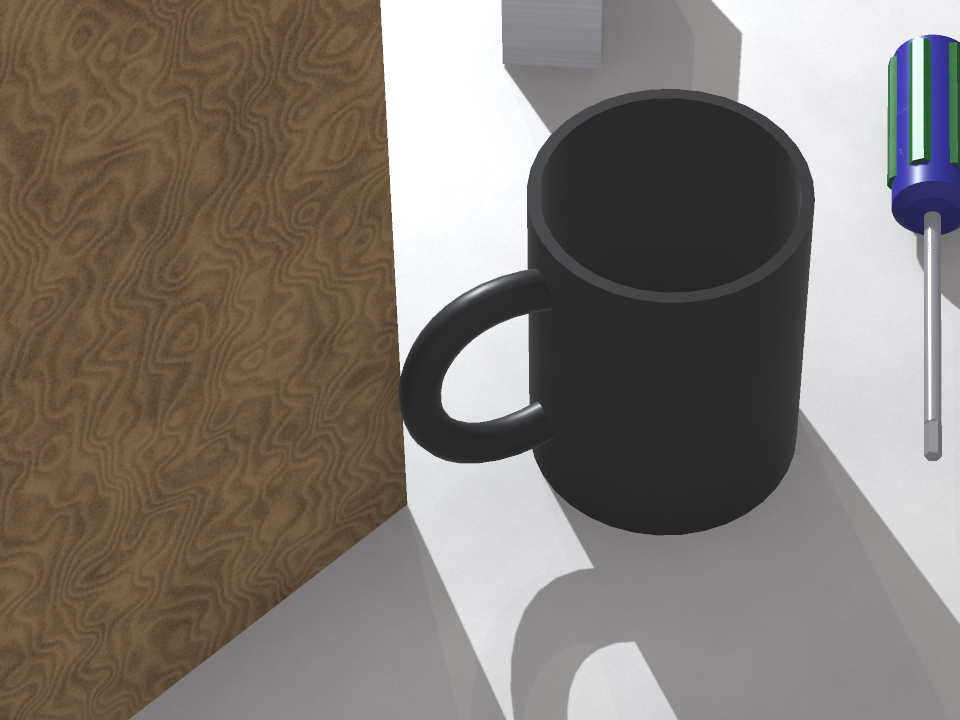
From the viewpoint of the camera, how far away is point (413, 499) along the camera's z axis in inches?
36.02

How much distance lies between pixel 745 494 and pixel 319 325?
12.6 centimetres

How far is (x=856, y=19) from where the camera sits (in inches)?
40.02

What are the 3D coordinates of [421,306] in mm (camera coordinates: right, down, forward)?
(-15, -14, 954)

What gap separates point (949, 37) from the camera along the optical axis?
0.983 metres

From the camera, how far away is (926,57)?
0.976 meters

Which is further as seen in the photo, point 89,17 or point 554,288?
point 554,288

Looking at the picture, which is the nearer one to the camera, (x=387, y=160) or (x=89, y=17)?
(x=89, y=17)

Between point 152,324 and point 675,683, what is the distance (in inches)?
6.62

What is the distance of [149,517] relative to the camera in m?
0.831

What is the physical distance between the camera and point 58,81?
2.353 feet

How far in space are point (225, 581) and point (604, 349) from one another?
10.4 centimetres

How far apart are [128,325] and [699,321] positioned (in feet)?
0.454

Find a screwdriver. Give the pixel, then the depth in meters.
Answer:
(926, 182), 0.950 meters

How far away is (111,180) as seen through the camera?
74.8cm

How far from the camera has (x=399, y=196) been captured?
97.8 cm

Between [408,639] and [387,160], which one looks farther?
[408,639]

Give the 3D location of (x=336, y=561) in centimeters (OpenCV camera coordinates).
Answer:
(-3.5, 4.8, 90.3)
